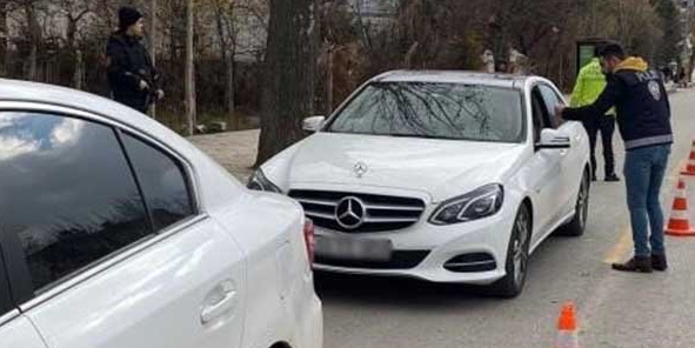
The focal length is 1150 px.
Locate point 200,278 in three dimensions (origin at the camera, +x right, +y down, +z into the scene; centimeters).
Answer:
(-40, 29, 323)

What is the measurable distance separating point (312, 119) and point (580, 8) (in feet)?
80.9

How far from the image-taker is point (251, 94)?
24890 mm

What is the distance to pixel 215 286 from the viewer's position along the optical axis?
3.30 meters

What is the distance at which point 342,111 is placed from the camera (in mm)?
8941

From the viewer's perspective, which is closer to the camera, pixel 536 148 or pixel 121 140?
pixel 121 140

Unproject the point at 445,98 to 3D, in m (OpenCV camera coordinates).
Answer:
(0.77, -0.60, 9.00)

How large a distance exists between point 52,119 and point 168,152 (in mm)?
633

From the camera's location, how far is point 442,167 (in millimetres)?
7545

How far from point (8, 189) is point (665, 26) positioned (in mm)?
74763

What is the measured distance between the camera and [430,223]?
7119 mm

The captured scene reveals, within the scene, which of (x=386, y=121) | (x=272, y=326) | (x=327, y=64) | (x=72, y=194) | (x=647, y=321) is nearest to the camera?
(x=72, y=194)

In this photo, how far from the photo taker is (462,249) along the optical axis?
7141 millimetres

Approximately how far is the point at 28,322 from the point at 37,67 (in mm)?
19309

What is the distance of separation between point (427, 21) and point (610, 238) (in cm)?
1429

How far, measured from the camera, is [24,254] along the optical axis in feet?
8.62

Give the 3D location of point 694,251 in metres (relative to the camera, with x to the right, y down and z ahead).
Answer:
(3.04, 0.68, 9.90)

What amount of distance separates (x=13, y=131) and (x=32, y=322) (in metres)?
0.50

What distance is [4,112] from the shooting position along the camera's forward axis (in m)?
2.76

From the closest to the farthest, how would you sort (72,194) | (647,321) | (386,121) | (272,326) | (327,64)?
1. (72,194)
2. (272,326)
3. (647,321)
4. (386,121)
5. (327,64)

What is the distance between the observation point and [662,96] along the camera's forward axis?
344 inches

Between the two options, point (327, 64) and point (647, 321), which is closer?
point (647, 321)

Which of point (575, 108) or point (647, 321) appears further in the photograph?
point (575, 108)
